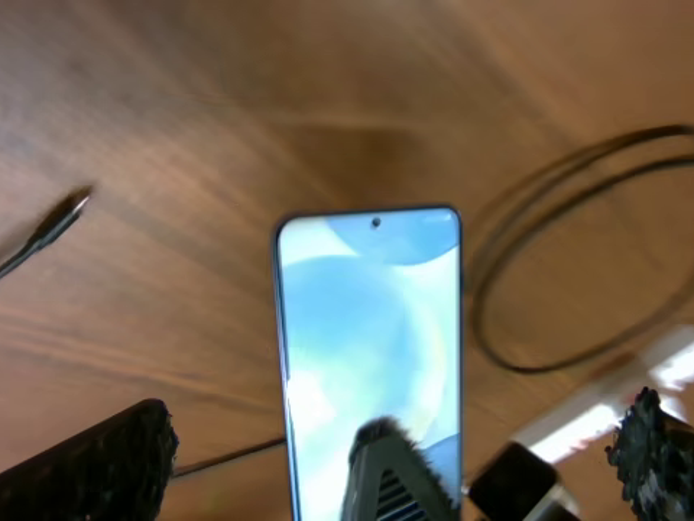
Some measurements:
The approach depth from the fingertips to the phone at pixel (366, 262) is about 7 cm.
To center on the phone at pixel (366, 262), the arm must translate left.
